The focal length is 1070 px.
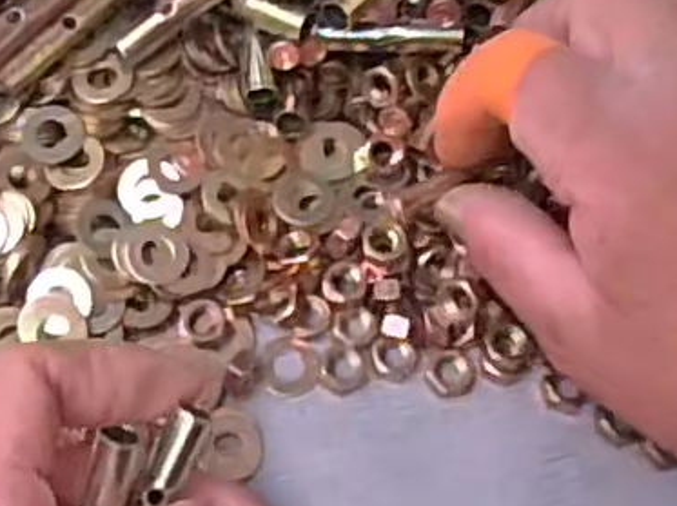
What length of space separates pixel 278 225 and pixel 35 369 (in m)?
0.090

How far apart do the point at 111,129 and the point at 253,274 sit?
5.6 centimetres

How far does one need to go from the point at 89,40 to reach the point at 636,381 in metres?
0.165

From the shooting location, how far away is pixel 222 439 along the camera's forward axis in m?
0.280

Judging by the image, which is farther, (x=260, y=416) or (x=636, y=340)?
(x=260, y=416)

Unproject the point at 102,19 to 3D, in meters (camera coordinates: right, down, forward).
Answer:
(-0.065, -0.065, 0.290)

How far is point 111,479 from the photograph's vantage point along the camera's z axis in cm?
22.4

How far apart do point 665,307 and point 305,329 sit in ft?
0.319

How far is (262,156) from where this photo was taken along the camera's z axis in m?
0.299

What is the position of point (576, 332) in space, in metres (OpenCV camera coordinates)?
(0.053, 0.018, 0.252)

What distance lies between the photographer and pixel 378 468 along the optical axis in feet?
0.923

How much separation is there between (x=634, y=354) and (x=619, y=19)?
7.9cm

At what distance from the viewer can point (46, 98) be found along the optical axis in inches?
11.30

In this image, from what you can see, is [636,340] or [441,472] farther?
[441,472]

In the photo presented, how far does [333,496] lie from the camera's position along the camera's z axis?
10.90 inches

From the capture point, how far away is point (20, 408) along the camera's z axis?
8.51 inches

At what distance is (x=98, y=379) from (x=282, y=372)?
0.066 metres

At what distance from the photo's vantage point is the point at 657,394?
0.240 m

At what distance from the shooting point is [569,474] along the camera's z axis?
0.936 feet

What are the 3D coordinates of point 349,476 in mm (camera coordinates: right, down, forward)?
(2, 56, 280)
